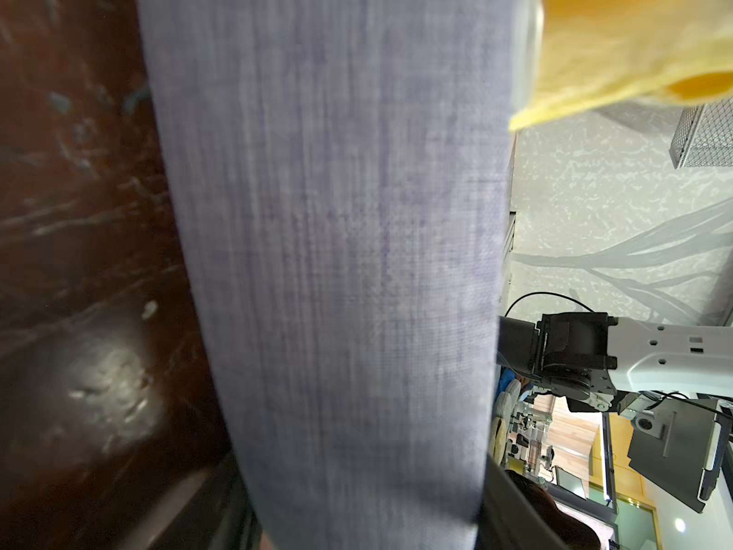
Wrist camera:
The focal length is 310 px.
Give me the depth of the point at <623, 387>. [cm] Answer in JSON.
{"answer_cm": 35.7}
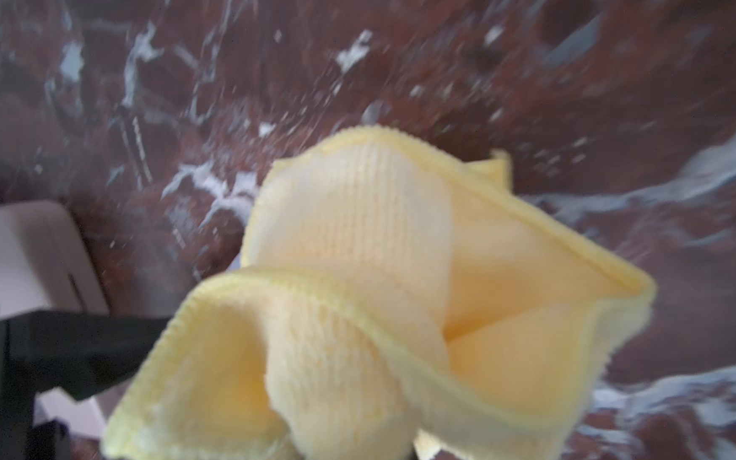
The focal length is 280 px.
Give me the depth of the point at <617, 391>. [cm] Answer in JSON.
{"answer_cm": 12.9}
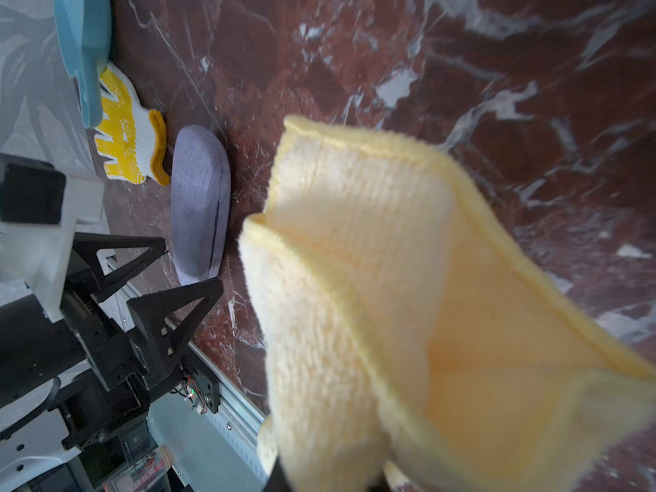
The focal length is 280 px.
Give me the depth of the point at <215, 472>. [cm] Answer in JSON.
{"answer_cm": 50.8}
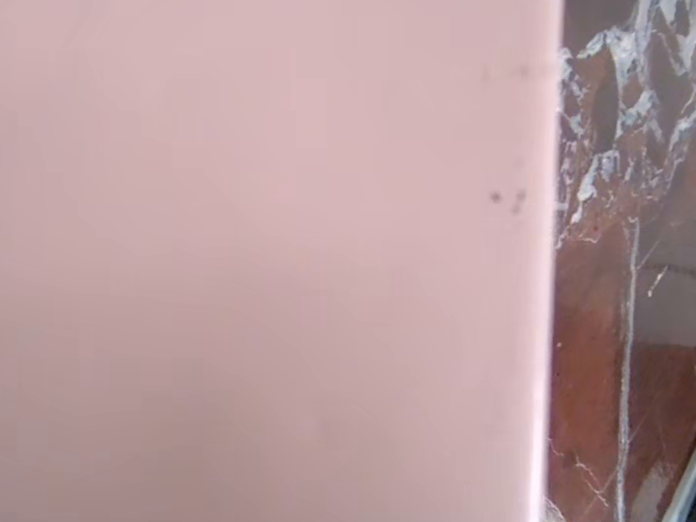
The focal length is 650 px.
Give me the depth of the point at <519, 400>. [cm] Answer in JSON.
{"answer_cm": 7.4}
